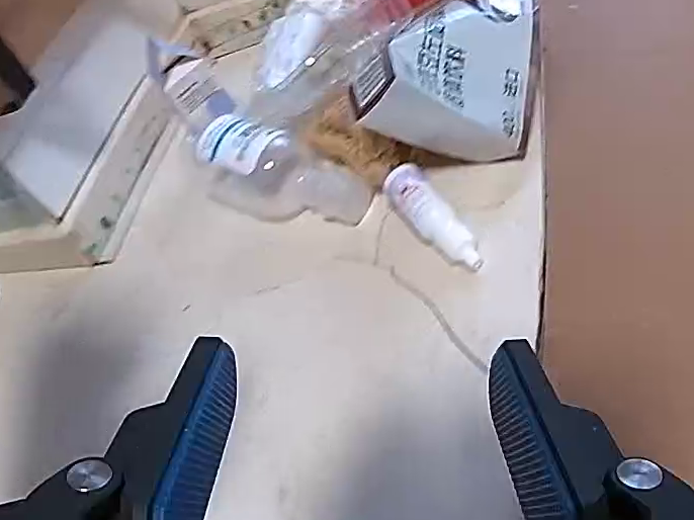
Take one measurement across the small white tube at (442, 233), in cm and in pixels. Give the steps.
Actual size ≈ 9.0 cm
Opposite edges: (391, 172), (475, 272)
Size in the image = √((475 - 391)² + (272 - 172)²) = 131 px
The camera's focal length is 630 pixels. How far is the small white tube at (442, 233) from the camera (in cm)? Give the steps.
Depth = focal length × actual size / size in the image = 630 × 9.0 / 131 = 43.3 cm
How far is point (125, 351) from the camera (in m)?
0.486
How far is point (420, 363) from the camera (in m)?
0.368
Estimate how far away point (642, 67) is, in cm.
42.6
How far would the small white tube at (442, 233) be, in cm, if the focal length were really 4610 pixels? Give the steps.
Depth = focal length × actual size / size in the image = 4610 × 9.0 / 131 = 316.7 cm
